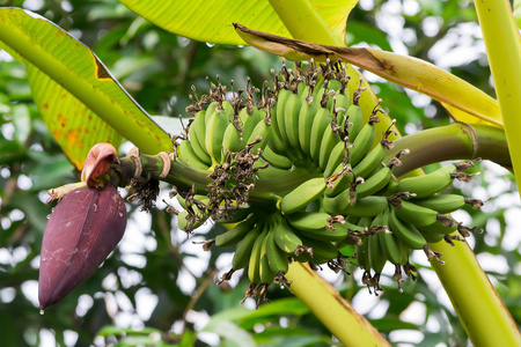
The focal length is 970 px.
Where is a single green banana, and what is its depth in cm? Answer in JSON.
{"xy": [217, 132], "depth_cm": 143.9}
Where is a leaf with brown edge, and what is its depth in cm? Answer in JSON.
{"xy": [389, 71], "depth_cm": 149.0}
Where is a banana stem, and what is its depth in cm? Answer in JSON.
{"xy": [452, 146], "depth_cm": 150.8}
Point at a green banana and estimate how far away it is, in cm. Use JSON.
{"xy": [427, 183], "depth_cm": 143.7}
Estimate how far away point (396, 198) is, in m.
1.413
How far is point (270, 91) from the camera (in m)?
1.493
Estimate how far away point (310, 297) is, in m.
1.778
